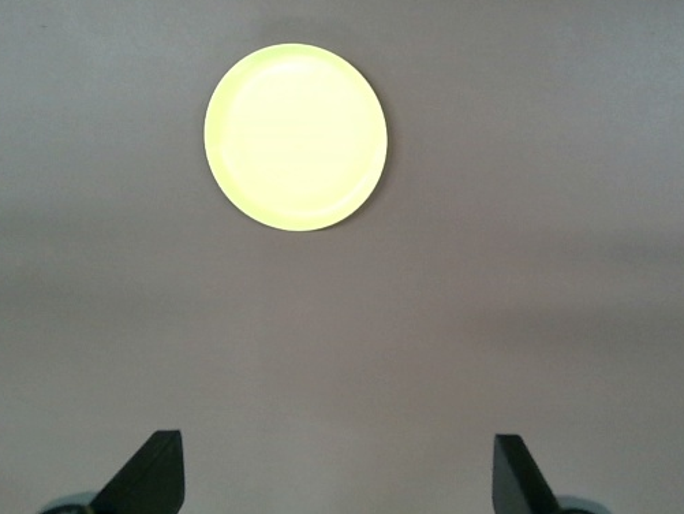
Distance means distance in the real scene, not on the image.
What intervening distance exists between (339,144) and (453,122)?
0.119 m

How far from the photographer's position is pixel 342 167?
0.549 metres

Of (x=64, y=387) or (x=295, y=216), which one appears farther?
(x=64, y=387)

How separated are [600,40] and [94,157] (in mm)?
532

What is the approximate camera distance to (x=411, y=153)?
1.782 ft

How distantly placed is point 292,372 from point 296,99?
11.96 inches

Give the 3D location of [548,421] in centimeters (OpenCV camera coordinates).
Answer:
(24.0, 19.2, 59.9)

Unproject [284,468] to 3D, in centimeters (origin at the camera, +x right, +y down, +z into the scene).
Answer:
(-6.9, 25.7, 65.0)

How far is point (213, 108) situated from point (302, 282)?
0.203 metres

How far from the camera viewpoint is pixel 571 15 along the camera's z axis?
1.622 ft

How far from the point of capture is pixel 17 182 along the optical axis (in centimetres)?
59.5

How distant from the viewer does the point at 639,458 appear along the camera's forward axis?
598 millimetres

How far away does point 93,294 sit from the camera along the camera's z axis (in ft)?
2.032

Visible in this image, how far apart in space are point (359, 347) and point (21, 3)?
19.57 inches

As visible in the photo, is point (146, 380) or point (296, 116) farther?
point (146, 380)

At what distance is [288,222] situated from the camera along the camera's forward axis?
22.20 inches

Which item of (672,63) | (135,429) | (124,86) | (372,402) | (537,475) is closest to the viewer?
(537,475)

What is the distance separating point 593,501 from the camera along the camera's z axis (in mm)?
618

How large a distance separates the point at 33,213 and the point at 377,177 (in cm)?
38.2

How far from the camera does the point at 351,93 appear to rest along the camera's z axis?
0.529 metres

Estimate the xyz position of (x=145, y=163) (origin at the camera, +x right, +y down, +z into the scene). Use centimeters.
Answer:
(-20.8, -10.0, 57.5)

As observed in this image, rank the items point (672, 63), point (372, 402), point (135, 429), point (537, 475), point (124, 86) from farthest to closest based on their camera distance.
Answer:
point (135, 429) → point (372, 402) → point (124, 86) → point (672, 63) → point (537, 475)

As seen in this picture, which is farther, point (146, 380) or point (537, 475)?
point (146, 380)
